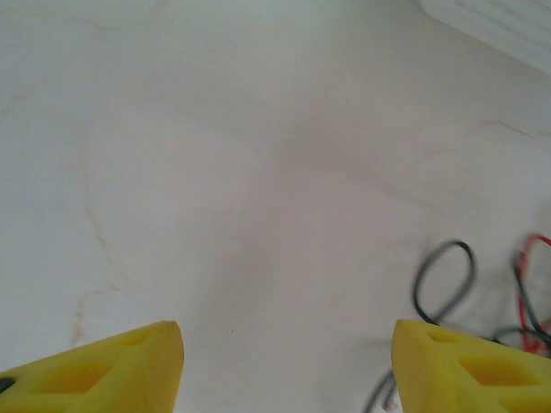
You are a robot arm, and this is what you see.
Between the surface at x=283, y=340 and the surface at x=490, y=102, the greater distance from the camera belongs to the surface at x=490, y=102.
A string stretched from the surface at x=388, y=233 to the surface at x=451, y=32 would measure 5.6 inches.
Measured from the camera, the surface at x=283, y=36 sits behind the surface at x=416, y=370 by 5.3 inches.
